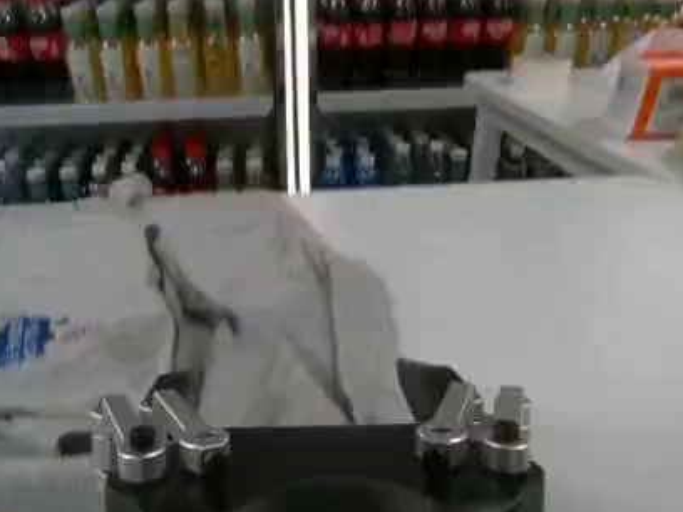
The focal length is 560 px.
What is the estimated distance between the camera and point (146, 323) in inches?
12.97

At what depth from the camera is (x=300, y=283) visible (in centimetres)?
37.5

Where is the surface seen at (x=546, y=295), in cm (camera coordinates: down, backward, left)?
(2.6, -37.7, -13.4)

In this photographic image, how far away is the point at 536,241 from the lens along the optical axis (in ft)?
1.471

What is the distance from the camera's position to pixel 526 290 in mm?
383

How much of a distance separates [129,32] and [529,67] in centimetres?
79.9

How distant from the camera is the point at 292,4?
40.23 inches

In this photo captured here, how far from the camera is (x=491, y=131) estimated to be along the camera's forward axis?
1.111m

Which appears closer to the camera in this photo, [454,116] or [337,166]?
[337,166]

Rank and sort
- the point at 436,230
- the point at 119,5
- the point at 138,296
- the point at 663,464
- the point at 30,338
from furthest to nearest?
the point at 119,5 → the point at 436,230 → the point at 138,296 → the point at 30,338 → the point at 663,464

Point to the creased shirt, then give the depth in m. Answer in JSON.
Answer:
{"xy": [86, 305], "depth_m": 0.344}

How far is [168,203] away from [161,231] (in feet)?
0.187

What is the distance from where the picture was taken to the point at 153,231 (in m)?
0.438

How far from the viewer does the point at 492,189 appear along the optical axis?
540 mm

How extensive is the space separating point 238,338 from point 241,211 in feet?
0.606

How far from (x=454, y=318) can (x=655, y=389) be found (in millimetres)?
110

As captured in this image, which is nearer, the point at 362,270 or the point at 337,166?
the point at 362,270

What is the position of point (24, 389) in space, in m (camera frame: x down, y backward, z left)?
(0.069, -0.273, 0.165)
